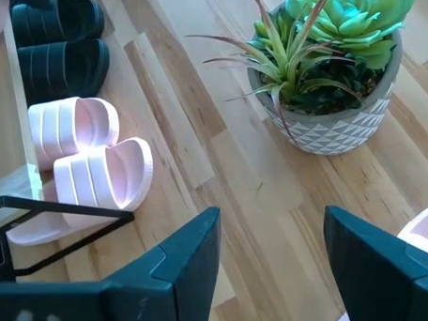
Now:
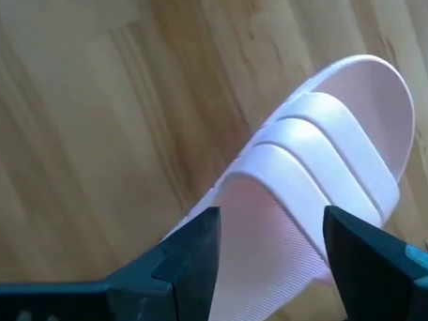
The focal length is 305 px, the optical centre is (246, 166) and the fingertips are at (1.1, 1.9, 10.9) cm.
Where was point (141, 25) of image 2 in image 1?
[305, 206]
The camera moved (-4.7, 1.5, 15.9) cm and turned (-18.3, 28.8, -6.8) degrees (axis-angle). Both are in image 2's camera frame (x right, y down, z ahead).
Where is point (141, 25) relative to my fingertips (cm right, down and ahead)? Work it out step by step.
Match in image 1: (305, 206)
Lens distortion: small
With the camera's turn undone = (305, 206) rotated by (18.3, -28.8, 6.8) degrees = (147, 103)
Disparity in y = 103 - 25 = 78 px
Pixels from centre = 103 - 166 = -63 px
Depth = (focal length × move down - pixels from centre × move ahead) / disparity = (305 × 1.5 - (-63) × 15.9) / 78 = (457.5 - (-1001.7)) / 78 = 1459.2 / 78 = 18.7 cm
Right of the camera ≈ -6.6 cm
Down from the camera ≈ -8.7 cm
Offset = (right, down, depth) - fingertips = (-6.6, -8.7, 18.7) - (1.1, 1.9, 10.9) = (-7.7, -10.6, 7.8) cm
Between the fingers? no
